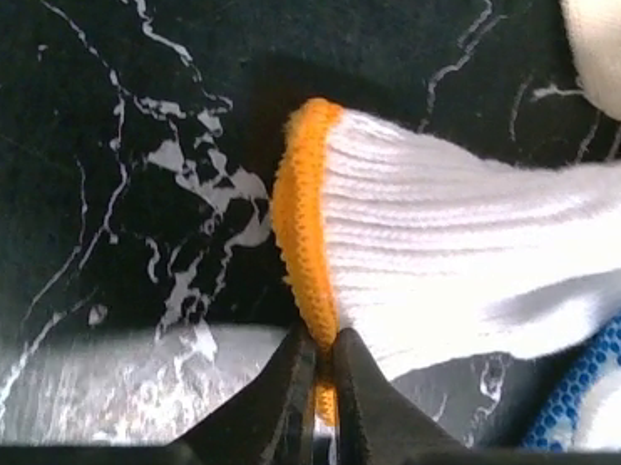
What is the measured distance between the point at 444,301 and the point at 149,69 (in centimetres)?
7.9

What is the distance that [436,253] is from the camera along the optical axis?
0.14 meters

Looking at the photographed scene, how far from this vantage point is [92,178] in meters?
0.12

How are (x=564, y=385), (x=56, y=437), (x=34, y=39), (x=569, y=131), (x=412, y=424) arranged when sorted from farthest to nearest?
(x=564, y=385)
(x=569, y=131)
(x=56, y=437)
(x=34, y=39)
(x=412, y=424)

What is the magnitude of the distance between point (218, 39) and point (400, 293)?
6.4 centimetres

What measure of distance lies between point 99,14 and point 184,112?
23 mm

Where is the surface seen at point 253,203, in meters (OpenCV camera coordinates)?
(-0.012, -0.006, 0.140)

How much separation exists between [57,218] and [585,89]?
12.8 cm

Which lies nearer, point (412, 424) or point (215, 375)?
point (412, 424)

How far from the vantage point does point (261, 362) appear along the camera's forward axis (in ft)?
0.51

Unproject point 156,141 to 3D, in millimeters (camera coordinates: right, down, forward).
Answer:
(-29, -17, 127)

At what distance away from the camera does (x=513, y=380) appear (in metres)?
0.20

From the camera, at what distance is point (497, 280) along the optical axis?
0.15 m

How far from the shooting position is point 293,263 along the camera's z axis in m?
0.13

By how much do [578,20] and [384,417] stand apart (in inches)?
4.37

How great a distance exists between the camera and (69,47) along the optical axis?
0.12 metres

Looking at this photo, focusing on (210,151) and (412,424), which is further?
(210,151)

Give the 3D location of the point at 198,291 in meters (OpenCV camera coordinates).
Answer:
(-0.024, 0.013, 0.142)

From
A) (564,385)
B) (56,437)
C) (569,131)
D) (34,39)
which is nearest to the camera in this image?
(34,39)

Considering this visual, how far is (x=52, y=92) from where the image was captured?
11.6cm

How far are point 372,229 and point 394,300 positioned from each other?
0.02 m

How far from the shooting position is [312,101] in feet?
0.44

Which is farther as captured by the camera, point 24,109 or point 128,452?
point 24,109
